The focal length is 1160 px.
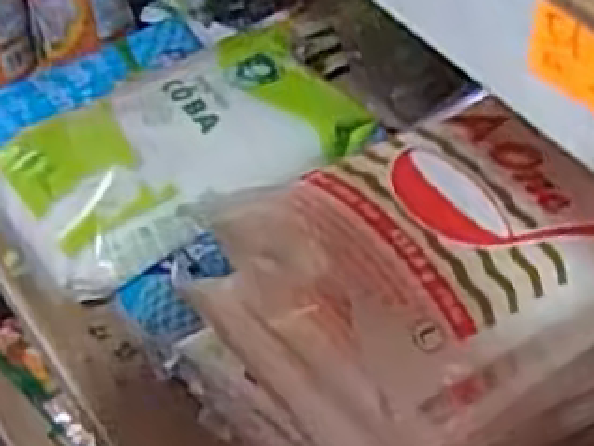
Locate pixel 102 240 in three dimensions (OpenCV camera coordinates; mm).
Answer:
(-107, 10, 630)

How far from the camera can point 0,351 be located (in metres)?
1.170

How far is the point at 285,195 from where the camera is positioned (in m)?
0.477

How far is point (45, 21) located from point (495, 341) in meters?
0.492

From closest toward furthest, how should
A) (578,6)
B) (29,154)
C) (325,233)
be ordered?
(578,6) < (325,233) < (29,154)

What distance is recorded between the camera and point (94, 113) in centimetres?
69.5

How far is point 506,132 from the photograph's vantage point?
1.656 feet

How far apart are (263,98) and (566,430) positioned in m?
0.261

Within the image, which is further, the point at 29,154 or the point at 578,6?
the point at 29,154

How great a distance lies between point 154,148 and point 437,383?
299 millimetres

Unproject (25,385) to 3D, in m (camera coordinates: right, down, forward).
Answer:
(-0.278, 0.166, 1.169)

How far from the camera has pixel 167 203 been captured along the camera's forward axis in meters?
0.634

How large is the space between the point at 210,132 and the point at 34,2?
0.220 m

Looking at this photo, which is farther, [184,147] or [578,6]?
[184,147]

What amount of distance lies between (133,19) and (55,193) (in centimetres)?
21.4

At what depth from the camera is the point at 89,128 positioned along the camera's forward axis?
68.8cm

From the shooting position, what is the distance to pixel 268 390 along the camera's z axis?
1.643ft

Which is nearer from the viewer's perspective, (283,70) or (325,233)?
(325,233)

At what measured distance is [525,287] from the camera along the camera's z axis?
457mm

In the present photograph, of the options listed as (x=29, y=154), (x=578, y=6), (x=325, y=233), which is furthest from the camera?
(x=29, y=154)

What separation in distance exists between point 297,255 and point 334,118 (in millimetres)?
254

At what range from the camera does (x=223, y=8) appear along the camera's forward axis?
81.5 centimetres

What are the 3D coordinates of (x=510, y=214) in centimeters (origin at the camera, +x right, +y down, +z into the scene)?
(8.6, -0.3, 47.7)
